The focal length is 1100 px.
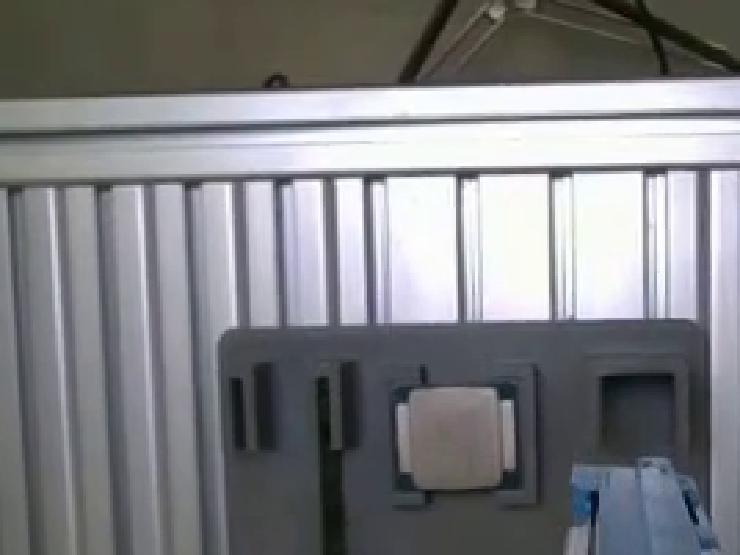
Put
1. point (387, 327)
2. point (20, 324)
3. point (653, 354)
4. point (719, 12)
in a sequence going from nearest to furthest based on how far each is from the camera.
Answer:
point (653, 354) < point (387, 327) < point (20, 324) < point (719, 12)

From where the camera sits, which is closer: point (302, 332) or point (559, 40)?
point (302, 332)

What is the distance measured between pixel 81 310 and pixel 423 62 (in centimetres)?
77.9

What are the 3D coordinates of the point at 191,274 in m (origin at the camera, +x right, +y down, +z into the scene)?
(-0.075, 0.000, 0.493)

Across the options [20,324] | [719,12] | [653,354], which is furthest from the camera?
[719,12]

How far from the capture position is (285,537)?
18.50 inches

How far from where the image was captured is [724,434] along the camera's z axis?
17.31 inches

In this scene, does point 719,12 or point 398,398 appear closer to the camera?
point 398,398

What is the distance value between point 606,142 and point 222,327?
18.1 cm

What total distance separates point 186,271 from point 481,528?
0.551 ft

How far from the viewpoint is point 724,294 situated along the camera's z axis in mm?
443

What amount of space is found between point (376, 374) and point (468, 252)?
64 mm

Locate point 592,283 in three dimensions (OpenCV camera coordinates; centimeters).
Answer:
(9.3, 0.2, 45.5)

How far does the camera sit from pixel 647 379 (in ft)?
1.44

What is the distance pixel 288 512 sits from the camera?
47.0cm

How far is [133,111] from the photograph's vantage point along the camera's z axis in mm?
499

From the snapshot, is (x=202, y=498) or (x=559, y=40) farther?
(x=559, y=40)

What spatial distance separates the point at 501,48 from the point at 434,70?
7.7 centimetres

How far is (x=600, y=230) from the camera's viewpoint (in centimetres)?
45.5

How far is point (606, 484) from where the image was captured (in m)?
0.23

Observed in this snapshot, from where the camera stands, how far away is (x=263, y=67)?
1.31m

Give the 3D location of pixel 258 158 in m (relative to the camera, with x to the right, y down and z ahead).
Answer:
(-0.046, -0.049, 0.486)

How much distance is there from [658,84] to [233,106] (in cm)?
18.0
